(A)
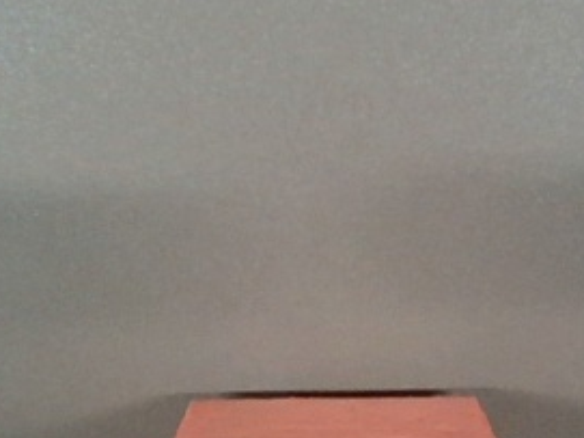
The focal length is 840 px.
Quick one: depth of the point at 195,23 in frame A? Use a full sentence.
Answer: As far as I can tell, the point at 195,23 in frame A is 7.1 inches from the camera.
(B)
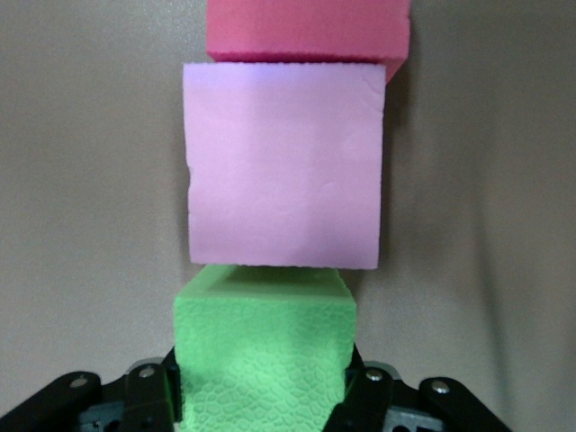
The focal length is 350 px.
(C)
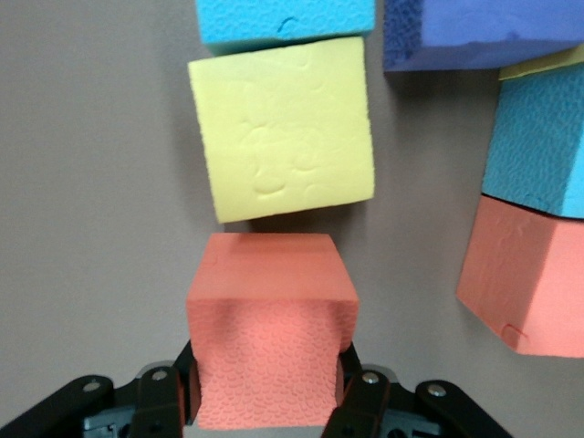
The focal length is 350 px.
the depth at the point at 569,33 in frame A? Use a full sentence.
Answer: The point at 569,33 in frame A lies at roughly 6.9 inches from the camera.
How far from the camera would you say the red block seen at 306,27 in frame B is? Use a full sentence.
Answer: The red block seen at 306,27 in frame B is at a depth of 3.9 inches.
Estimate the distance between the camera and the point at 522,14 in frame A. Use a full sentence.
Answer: Relative to the camera, the point at 522,14 in frame A sits at a depth of 6.9 inches.
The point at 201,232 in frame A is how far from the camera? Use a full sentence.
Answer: The scene depth at the point at 201,232 in frame A is 7.4 inches.
